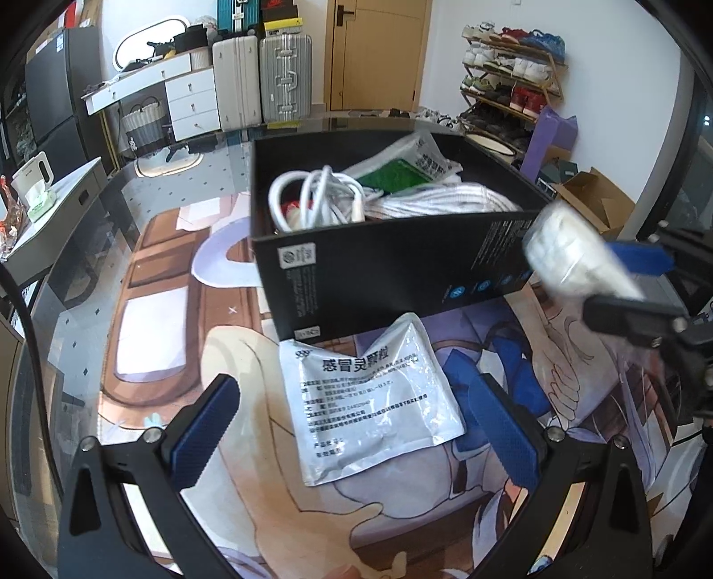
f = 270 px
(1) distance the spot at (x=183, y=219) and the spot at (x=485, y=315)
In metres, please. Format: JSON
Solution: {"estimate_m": 0.265}
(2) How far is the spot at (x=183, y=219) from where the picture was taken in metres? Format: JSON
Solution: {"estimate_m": 0.214}
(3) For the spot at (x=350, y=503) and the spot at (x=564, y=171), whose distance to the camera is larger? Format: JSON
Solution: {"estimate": "spot at (x=564, y=171)"}
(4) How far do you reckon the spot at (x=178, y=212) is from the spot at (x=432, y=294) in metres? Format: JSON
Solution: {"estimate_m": 0.245}
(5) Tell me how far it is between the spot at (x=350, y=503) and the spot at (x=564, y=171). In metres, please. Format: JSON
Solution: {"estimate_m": 1.537}
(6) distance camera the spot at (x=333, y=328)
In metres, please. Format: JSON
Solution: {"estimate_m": 0.139}
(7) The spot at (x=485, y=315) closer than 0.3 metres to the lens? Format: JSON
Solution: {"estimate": true}
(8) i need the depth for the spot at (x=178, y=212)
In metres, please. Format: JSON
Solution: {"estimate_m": 0.222}
